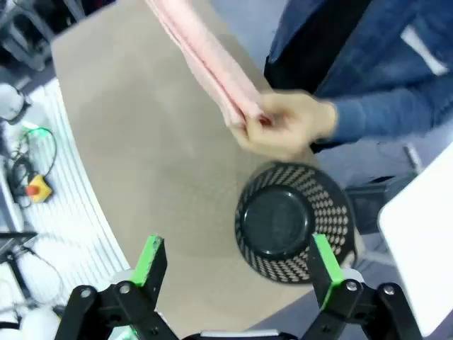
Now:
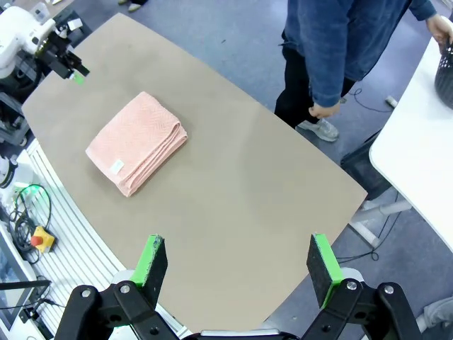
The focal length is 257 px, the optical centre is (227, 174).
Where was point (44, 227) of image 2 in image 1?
[43, 176]
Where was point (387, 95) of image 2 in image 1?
[407, 144]
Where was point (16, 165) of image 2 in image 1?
[30, 104]
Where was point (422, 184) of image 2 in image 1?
[413, 256]
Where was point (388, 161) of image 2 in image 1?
[394, 227]
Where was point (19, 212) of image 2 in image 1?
[21, 153]
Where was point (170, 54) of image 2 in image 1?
[226, 44]
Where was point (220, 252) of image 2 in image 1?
[217, 263]
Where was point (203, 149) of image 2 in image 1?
[231, 159]
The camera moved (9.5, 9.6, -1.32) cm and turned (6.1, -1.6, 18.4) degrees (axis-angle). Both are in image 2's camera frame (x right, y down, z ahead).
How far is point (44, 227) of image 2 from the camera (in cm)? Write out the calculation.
Same point in image 1: (43, 176)
Lens distortion: too large to triangulate
Depth by eye ≈ 81.2 cm
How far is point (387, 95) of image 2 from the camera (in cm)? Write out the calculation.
Same point in image 1: (407, 144)
Lens distortion: too large to triangulate
Depth by eye ≈ 168.1 cm
